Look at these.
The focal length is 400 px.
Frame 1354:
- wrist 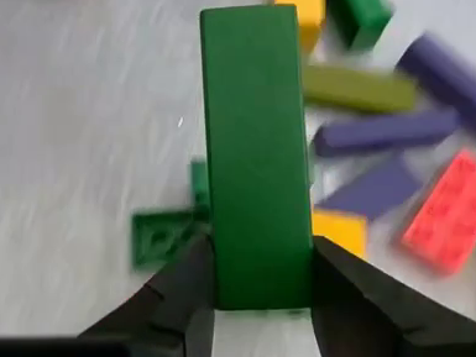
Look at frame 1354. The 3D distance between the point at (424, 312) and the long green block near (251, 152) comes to 0.049 m.
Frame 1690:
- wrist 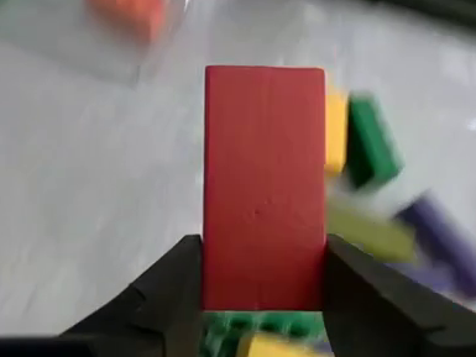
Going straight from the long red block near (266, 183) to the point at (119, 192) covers 0.173 m.
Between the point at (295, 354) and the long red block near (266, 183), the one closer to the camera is the long red block near (266, 183).
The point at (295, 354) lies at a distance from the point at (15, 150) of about 0.205 m.
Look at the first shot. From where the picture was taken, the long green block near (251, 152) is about 0.094 m away.
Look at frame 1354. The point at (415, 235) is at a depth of 0.213 m.
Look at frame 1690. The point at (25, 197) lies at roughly 0.231 m from the camera.
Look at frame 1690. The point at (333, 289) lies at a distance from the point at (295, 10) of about 0.338 m.
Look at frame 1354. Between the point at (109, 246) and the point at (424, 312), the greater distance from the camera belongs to the point at (109, 246).
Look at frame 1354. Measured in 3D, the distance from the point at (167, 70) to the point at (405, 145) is 0.158 m.
